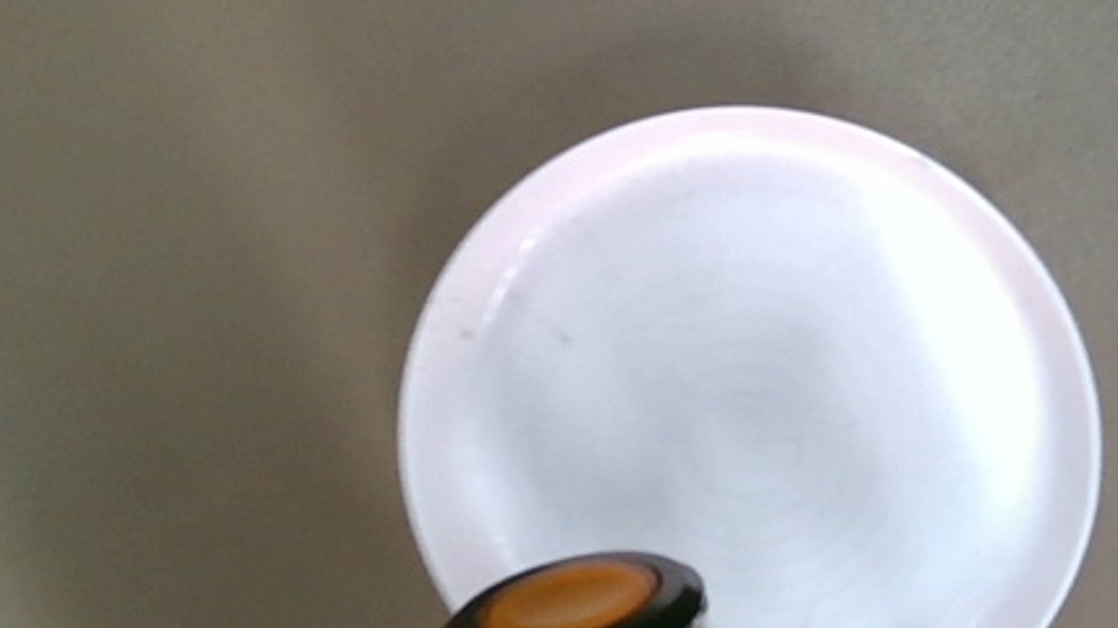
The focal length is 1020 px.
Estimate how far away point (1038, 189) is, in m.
0.26
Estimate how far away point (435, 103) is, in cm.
27.4
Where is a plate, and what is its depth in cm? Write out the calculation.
Location: (739, 344)
Edges: (442, 278), (1085, 544)
Apparent size = sqrt((1085 - 442)**2 + (544 - 278)**2) = 696 px
Actual size ~ 18.3 cm
Distance from the camera = focal length * actual size / apparent size = 1020 * 18.3 / 696 = 26.8 cm
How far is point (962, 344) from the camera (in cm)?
26.5
